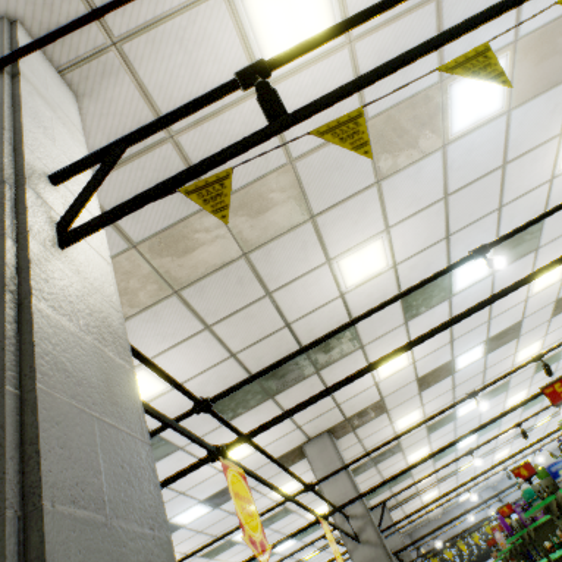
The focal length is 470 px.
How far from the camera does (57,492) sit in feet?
3.79

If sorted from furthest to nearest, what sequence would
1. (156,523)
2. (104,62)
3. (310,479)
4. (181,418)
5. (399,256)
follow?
(310,479) > (399,256) > (181,418) > (104,62) > (156,523)

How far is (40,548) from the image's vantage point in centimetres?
104

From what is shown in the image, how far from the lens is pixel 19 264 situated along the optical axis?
1.58 meters

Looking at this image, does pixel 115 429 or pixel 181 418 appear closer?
pixel 115 429

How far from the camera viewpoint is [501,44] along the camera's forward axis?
182 inches

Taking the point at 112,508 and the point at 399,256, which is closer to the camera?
the point at 112,508

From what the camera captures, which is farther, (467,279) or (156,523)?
(467,279)

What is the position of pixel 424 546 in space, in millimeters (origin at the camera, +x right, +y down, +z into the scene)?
(7542, 13776, 25400)

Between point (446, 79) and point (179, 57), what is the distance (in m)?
2.77

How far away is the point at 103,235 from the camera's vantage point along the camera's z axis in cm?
243

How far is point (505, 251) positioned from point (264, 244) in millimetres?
4629

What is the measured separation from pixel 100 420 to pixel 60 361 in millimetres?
222

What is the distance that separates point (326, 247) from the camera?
5884mm

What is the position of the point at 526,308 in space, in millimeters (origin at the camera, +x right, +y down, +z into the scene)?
(5225, 562, 9969)

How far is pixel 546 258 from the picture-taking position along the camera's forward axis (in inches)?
340

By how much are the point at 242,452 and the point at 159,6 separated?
8151 mm

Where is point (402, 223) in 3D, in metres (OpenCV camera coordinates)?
(1.62, -0.78, 6.15)

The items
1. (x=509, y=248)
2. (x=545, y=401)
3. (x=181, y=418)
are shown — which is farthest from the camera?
(x=545, y=401)

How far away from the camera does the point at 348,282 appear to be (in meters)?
6.64

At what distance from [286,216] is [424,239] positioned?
2.43m

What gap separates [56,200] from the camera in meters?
2.06

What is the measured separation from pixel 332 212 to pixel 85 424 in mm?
4394
